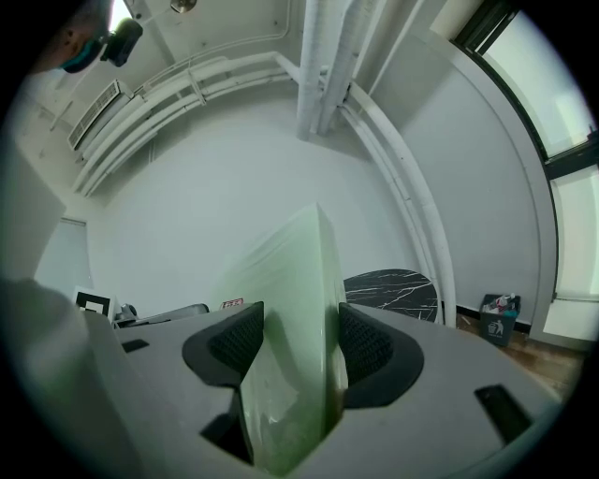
[INFO] distance camera to the board at <289, 346>: 8.5 cm
[INFO] the spot at <270, 185> z distance from camera: 105.8 cm
[INFO] front-most of the spot at <364, 223>, the table at <394, 290>: the table at <394, 290>
[INFO] range to the spot at <283, 126>: 111.2 cm
